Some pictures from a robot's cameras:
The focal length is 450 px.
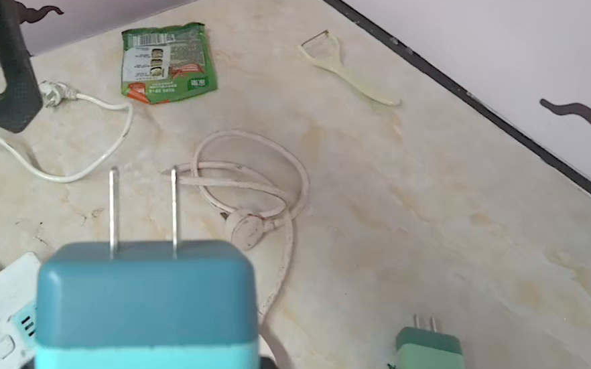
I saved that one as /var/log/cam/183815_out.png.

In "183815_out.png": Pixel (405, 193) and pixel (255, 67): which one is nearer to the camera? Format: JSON {"result": "pixel (405, 193)"}
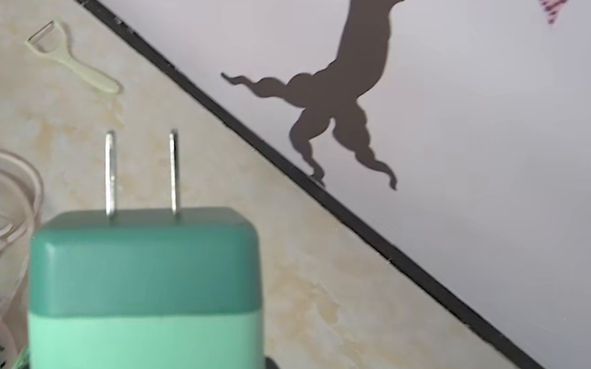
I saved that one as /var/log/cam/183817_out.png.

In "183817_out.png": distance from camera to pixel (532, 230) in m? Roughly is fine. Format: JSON {"result_m": 0.58}
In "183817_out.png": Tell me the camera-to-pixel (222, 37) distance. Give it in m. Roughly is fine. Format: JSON {"result_m": 0.59}
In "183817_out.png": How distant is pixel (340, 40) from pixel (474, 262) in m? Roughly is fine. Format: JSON {"result_m": 0.29}
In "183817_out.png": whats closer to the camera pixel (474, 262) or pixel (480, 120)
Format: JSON {"result": "pixel (480, 120)"}
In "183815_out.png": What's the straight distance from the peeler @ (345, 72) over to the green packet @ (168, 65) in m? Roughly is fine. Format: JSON {"result_m": 0.24}
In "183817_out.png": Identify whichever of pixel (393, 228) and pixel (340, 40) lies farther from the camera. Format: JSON {"result": "pixel (393, 228)"}
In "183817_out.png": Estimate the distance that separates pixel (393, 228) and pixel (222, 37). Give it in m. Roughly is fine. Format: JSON {"result_m": 0.32}
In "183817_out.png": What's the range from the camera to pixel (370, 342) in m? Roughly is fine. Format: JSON {"result_m": 0.55}
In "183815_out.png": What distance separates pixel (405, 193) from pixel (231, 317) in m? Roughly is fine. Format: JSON {"result_m": 0.47}
